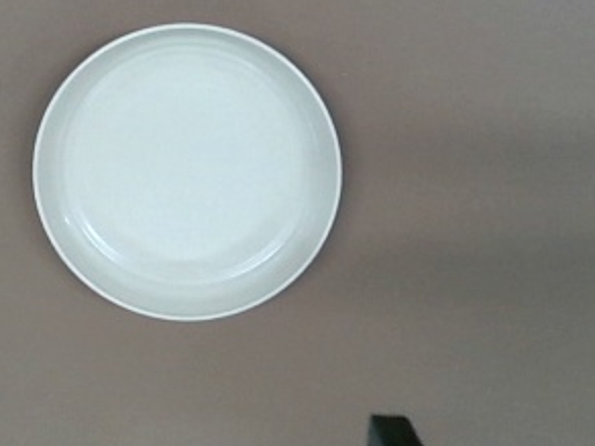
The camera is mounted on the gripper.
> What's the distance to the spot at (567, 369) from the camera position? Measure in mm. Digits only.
603
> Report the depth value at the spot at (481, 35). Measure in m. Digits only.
0.516
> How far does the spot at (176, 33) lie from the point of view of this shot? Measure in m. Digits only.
0.476
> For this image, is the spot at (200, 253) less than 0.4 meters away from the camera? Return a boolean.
False
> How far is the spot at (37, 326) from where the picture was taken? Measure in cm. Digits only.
55.1
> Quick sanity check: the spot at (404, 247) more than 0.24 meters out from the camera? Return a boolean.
True
